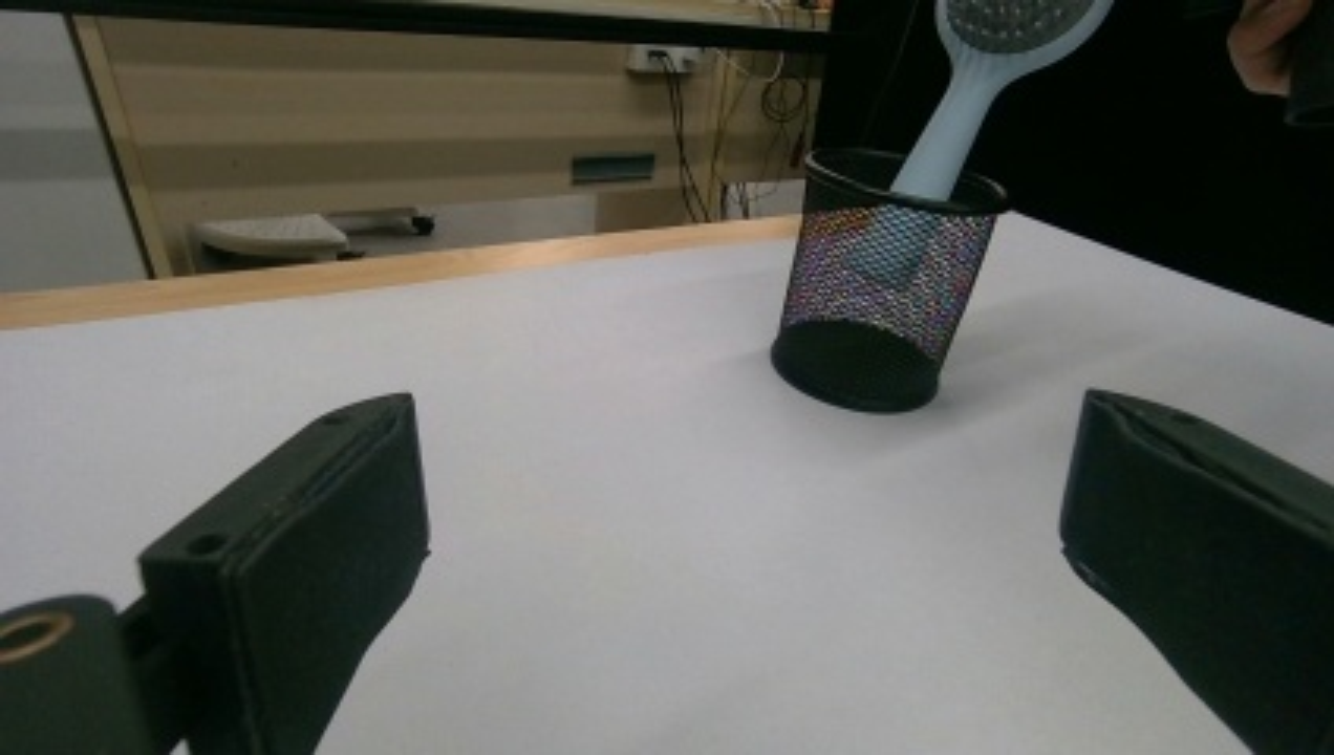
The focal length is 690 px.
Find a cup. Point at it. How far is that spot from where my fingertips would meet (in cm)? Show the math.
Where the fingertips would meet: at (726, 423), depth: about 11.4 cm
Cup: at (891, 246), depth: about 27.7 cm
Ahead = object depth - fingertip depth = 27.7 - 11.4 = 16.3 cm
Right of the fingertips: about 8.1 cm
Down from the fingertips: about -6.1 cm
Total distance = sqrt(ahead^2 + right^2 + down^2) = sqrt(16.3^2 + 8.1^2 + (-6.1)^2) = 19.2 cm
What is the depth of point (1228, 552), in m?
0.067
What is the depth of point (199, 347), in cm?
30.0
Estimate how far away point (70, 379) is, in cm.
27.1
